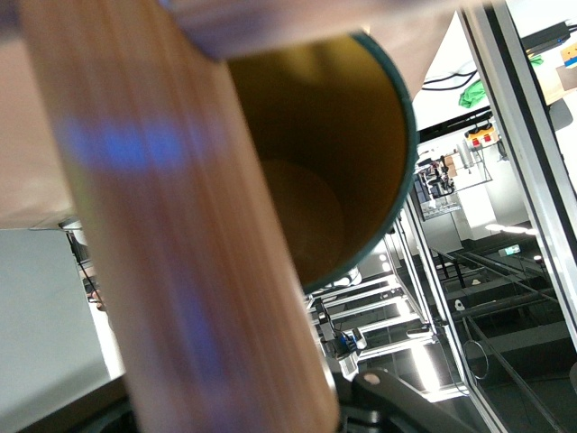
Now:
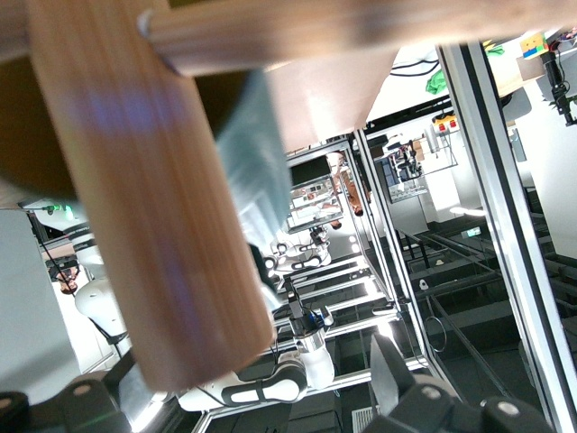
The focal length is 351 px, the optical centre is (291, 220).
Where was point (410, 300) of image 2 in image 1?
[447, 322]
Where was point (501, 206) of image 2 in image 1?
[553, 220]
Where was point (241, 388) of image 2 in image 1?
hidden
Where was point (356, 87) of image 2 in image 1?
hidden
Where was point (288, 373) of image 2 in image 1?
hidden
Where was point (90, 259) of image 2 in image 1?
hidden
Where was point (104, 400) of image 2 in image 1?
on the gripper
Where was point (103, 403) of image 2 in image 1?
on the gripper
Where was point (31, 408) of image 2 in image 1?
on the gripper
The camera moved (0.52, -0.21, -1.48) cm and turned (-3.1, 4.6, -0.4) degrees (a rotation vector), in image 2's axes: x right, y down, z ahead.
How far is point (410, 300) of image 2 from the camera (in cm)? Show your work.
Match in image 1: (447, 322)
Lens distortion: small
With the camera's turn undone = (447, 322) rotated by (3.1, -4.6, 0.4) degrees = (412, 300)
Shift in x = 412 - 410 = 2 px, too small to triangulate
Depth by eye: about 166.6 cm
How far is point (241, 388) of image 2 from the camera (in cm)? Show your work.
Match in image 1: hidden, so can't triangulate
Depth by eye: about 103.2 cm
